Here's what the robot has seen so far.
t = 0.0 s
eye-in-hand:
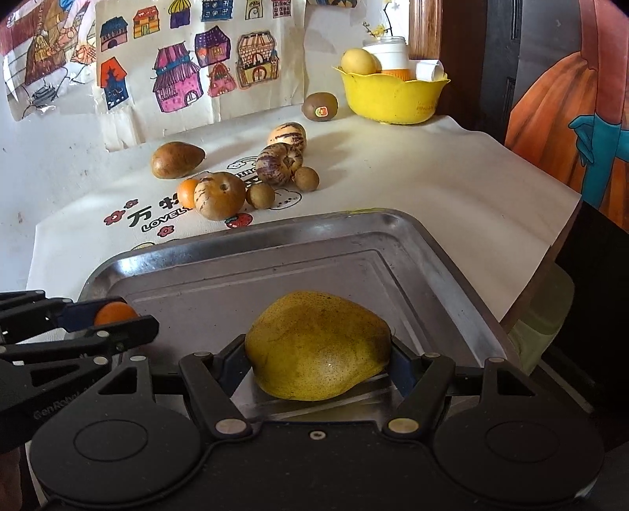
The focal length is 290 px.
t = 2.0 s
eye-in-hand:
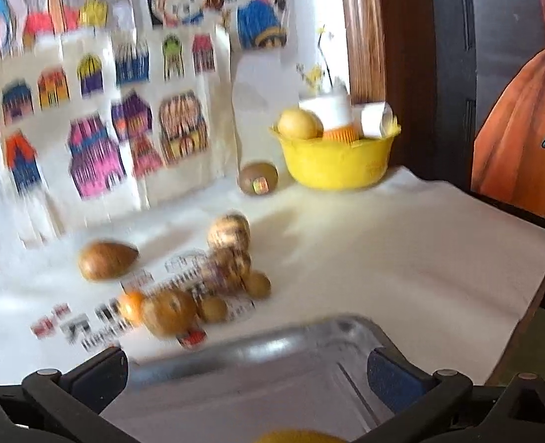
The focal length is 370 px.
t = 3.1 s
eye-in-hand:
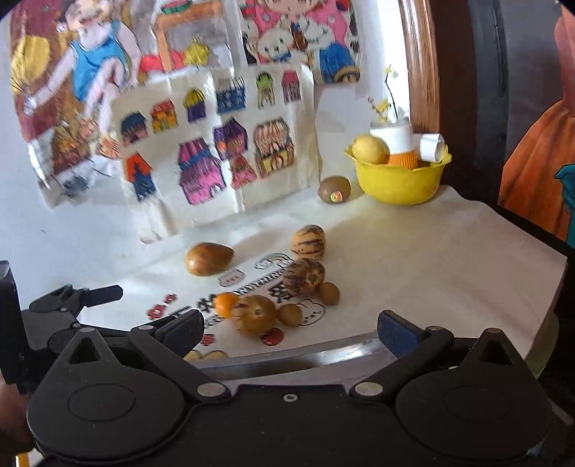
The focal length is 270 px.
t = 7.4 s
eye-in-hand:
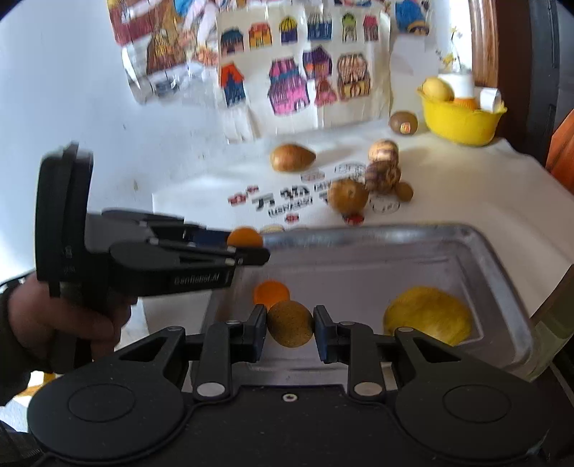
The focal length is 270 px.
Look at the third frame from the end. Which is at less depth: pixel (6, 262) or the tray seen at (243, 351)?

tray seen at (243, 351)

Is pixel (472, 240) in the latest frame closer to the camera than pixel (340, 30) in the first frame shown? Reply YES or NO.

YES.

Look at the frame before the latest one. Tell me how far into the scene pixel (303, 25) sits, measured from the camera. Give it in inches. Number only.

14.8

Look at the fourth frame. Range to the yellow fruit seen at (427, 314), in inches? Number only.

6.4

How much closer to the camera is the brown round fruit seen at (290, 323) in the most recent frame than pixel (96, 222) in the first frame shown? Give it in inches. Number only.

6.9

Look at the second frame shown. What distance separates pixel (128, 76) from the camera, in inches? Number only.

18.1

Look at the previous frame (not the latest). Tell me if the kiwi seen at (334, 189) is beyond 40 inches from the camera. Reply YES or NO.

NO.

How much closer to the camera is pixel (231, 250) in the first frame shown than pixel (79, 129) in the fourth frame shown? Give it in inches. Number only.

4.0

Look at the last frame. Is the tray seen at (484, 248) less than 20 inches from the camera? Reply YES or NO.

YES.

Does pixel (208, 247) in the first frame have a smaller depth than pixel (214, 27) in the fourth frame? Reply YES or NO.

YES.

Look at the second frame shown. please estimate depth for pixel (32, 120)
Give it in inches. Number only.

15.3

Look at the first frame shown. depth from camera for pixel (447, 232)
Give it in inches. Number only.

10.0

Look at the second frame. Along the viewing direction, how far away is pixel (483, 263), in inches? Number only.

15.4

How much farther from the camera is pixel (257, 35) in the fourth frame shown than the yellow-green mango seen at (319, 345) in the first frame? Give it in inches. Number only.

9.5

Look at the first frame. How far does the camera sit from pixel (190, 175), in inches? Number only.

14.3

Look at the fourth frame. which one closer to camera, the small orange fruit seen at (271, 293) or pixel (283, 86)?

small orange fruit seen at (271, 293)

